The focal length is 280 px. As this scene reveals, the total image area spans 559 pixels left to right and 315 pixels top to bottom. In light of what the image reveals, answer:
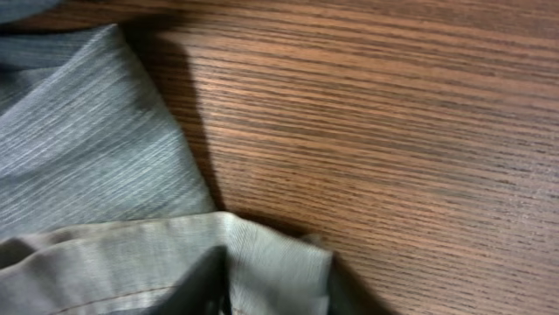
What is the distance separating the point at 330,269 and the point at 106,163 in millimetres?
80

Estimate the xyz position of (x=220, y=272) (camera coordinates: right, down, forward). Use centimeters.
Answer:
(-1.7, 3.5, 8.5)

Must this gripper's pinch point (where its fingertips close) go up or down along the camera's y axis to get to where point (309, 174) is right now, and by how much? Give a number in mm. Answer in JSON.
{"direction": "up", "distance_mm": 29}

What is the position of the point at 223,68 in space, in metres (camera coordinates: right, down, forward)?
(-0.018, -0.030, 0.096)

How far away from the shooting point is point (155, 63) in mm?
98

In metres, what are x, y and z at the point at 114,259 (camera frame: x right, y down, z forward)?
(-0.059, 0.037, 0.102)

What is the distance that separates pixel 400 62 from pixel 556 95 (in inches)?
1.85

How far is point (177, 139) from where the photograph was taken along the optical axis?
0.096m

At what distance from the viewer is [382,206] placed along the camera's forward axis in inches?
3.74

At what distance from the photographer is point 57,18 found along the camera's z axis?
100mm

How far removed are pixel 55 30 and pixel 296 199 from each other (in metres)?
0.104

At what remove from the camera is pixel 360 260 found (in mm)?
98

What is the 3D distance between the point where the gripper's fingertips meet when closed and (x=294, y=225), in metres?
0.013

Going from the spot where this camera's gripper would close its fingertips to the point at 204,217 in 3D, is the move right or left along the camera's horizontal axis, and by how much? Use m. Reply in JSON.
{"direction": "left", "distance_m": 0.025}

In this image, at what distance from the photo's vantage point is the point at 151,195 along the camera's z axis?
0.098m

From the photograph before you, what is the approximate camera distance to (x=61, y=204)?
10.1cm

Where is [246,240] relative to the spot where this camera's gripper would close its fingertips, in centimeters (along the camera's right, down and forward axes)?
(-1.0, -0.7, 0.1)

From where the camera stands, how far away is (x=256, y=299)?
0.326ft

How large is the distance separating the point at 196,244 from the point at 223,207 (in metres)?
0.015

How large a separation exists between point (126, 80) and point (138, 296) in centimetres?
7.8

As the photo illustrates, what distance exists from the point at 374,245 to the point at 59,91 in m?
0.116

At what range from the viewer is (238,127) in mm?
97
